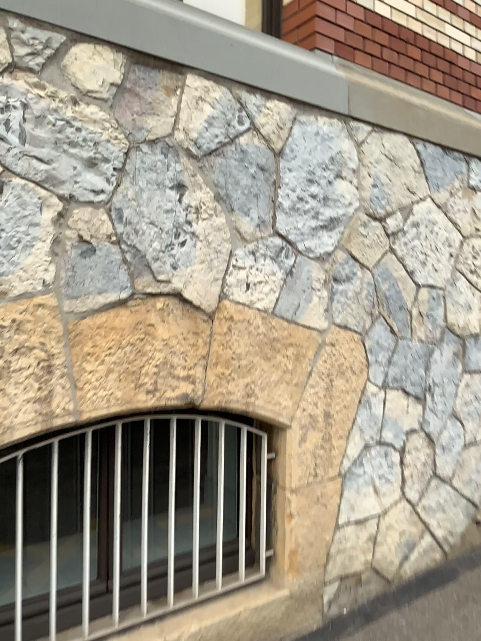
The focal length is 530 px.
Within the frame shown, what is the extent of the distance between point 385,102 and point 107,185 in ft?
4.86

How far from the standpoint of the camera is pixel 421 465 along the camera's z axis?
8.75 feet

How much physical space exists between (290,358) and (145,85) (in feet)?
3.75

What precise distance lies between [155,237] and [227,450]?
90 centimetres

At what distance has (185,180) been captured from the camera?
1877 millimetres

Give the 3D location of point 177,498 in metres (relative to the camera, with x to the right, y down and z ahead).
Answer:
(-0.27, 0.80, 2.31)

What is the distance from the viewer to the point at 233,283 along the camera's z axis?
2002 mm

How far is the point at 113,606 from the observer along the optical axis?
1.88 metres

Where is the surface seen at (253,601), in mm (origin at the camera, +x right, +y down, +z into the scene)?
(54, 1143, 2115)

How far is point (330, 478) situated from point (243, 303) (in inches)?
34.9

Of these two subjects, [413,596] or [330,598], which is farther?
[413,596]

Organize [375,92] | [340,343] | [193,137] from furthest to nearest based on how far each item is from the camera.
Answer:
[375,92]
[340,343]
[193,137]

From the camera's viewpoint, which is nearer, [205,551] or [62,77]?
[62,77]

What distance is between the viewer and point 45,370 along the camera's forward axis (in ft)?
5.24

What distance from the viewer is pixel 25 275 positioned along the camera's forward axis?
61.3 inches

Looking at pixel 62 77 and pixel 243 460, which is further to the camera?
pixel 243 460

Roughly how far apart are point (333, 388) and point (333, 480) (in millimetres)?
404

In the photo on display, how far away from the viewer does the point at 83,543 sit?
5.97 feet

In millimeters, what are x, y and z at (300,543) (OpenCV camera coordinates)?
(255, 961, 2223)

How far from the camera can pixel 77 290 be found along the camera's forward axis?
5.43ft

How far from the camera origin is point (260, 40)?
82.0 inches

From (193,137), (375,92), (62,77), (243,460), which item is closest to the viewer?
(62,77)

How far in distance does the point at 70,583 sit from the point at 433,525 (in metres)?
1.83
